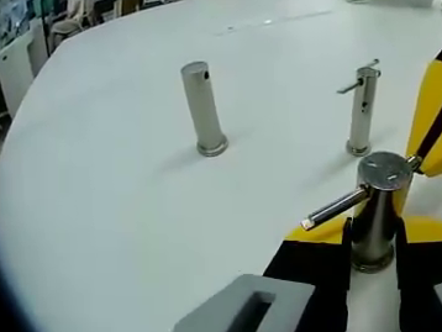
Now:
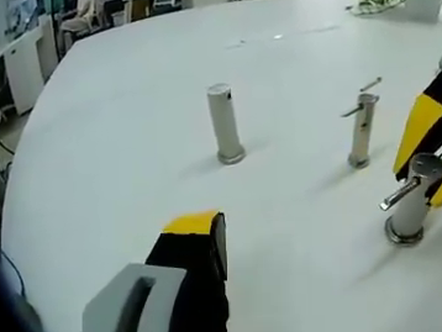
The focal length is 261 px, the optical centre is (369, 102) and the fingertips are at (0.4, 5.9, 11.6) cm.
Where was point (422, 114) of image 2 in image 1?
[437, 81]
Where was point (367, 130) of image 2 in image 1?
[368, 111]
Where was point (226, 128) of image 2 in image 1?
[205, 114]
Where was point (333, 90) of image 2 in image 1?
[326, 75]
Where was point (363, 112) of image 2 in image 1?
[363, 89]
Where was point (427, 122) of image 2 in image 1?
out of view
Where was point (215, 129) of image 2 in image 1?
[192, 114]
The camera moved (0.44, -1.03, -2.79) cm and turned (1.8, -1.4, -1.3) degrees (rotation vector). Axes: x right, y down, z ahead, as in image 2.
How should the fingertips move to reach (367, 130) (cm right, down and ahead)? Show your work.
In image 1: (368, 111)
Lens distortion: small
With the camera's turn undone = (368, 111) rotated by (-1.8, 1.4, 1.3) degrees = (374, 119)
Shift in y = 119 - 130 = -11 px
Pixels from centre = 119 - 102 = 17 px
Depth = (focal length · move down - pixels from centre · move ahead) / shift = (261 · (-1.03) - 17 · (-2.79)) / (-11) = (-268.83 - (-47.43)) / (-11) = -221.4 / (-11) = 20.1 cm
Right of the camera = (x - centre x) · depth / focal length = (367 - 369) · 20.1 / 261 = -0.2 cm
Down from the camera = (y - centre y) · depth / focal length = (130 - 102) · 20.1 / 261 = 2.2 cm
From the fingertips = (right, down, depth) - fingertips = (-0.2, 2.2, 20.1) - (0.4, 5.9, 11.6) = (-0.6, -3.7, 8.5) cm
Would the fingertips close on that exact spot? no
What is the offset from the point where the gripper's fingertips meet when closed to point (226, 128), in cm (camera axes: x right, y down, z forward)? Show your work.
In image 1: (205, 114)
Lens distortion: too large to triangulate
Estimated depth ≈ 18.1 cm
Right of the camera ≈ -11.1 cm
Down from the camera ≈ 2.0 cm
From the fingertips = (right, down, depth) - fingertips = (-11.1, 2.0, 18.1) - (0.4, 5.9, 11.6) = (-11.5, -3.9, 6.5) cm
Would the fingertips close on that exact spot? no
